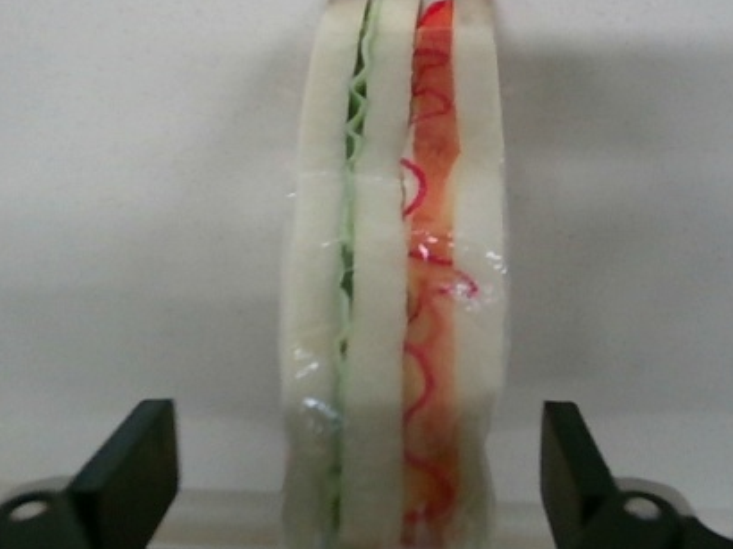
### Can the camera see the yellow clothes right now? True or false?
False

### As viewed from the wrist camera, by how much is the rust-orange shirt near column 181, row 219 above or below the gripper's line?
I can't tell, because I don't see any rust-orange shirt.

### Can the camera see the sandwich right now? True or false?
True

